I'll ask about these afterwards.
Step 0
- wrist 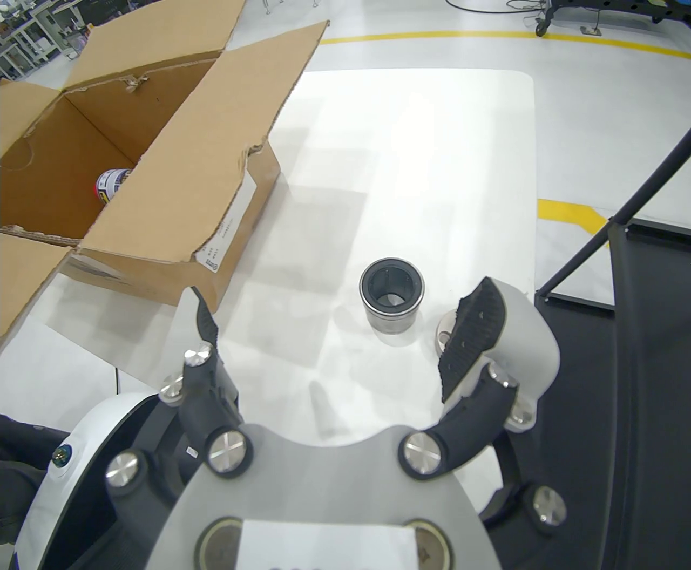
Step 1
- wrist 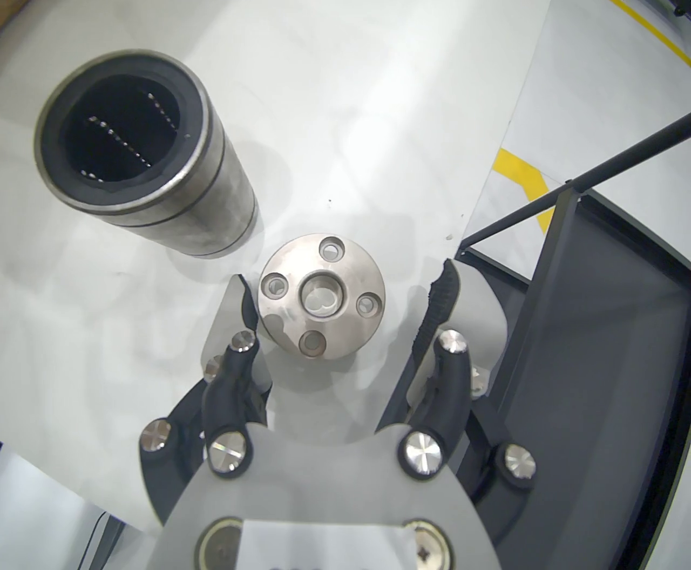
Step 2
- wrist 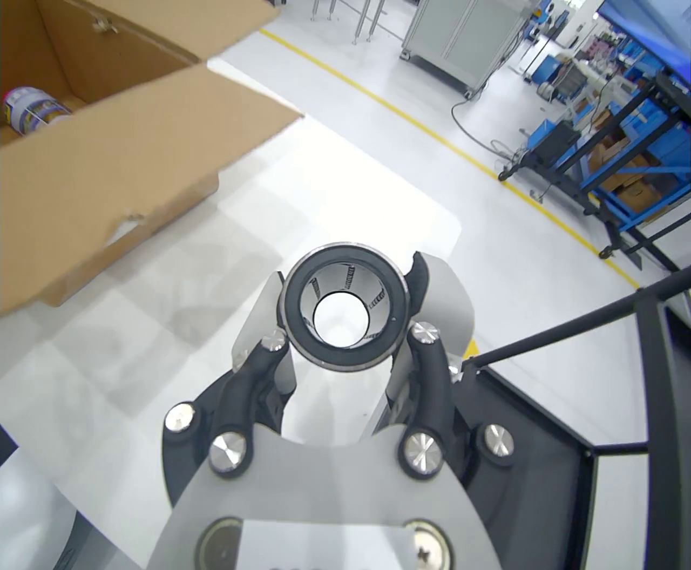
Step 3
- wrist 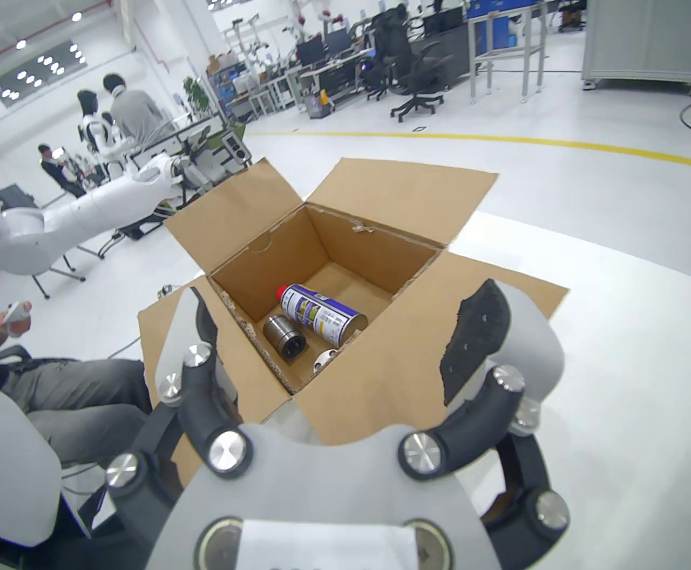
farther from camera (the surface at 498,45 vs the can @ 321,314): surface at 498,45
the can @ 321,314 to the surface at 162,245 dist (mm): 2890
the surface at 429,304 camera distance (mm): 252
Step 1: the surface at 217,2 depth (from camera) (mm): 150
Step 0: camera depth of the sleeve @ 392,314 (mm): 197
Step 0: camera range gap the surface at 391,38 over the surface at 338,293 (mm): 1512
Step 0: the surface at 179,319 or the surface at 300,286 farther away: surface at 300,286
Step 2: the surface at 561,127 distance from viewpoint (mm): 1679
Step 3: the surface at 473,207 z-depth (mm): 303
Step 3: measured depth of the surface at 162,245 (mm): 2669
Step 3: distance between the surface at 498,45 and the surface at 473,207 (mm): 4105
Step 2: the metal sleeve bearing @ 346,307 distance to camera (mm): 332
